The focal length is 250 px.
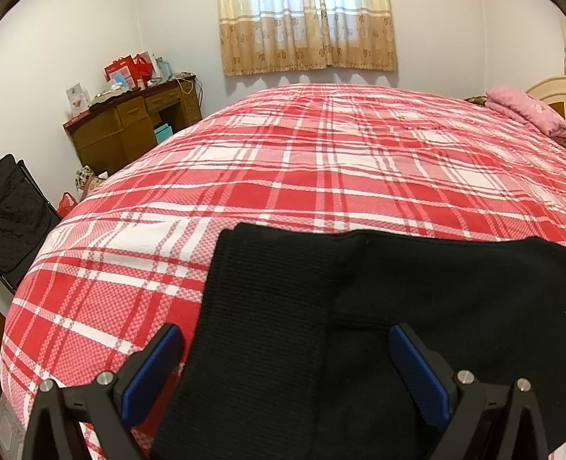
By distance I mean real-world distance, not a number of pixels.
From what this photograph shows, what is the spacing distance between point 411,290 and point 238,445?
0.108 metres

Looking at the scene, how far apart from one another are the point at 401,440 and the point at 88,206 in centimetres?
35.5

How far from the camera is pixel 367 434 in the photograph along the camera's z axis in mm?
70

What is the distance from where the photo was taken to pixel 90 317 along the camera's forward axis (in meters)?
0.108

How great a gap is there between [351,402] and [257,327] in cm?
5.0

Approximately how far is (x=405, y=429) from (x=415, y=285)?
7.3cm

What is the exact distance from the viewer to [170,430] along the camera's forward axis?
0.223ft

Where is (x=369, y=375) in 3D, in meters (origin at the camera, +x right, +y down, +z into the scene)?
(0.036, 0.060, 0.084)

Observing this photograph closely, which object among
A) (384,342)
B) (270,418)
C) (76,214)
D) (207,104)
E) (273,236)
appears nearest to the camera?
(270,418)

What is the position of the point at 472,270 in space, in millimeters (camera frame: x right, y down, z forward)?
(113, 21, 112)

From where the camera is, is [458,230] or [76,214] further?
[76,214]

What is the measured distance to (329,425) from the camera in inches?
2.75

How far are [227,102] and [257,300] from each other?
8.028 ft

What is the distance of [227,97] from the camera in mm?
2094

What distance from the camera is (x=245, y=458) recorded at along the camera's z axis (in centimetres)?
6.2

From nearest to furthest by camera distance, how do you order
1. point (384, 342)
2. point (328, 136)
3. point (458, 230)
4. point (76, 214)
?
point (384, 342) → point (458, 230) → point (76, 214) → point (328, 136)

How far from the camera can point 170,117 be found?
1890 mm

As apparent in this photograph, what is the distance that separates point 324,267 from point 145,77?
241.2cm

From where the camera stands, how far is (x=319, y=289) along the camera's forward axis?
0.355ft

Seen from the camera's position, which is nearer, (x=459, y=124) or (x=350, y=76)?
(x=459, y=124)

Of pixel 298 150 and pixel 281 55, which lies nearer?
pixel 298 150

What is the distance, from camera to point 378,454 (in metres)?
0.062

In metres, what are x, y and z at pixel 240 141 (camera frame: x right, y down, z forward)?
(-0.058, -0.122, 0.319)
